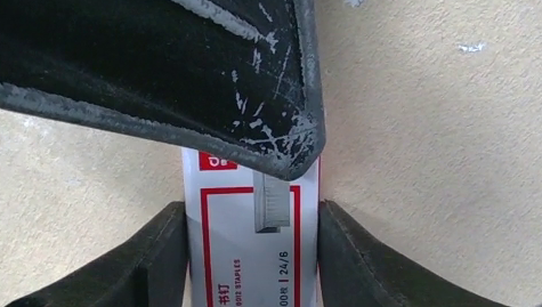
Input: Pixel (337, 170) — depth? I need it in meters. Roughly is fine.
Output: 0.15 meters
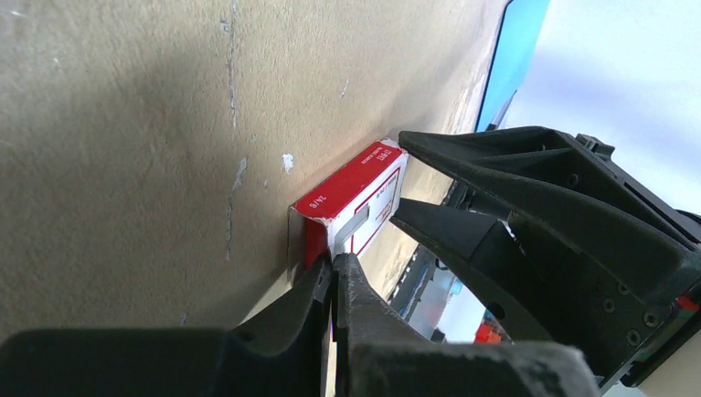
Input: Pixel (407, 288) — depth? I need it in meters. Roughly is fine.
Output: 0.39 meters
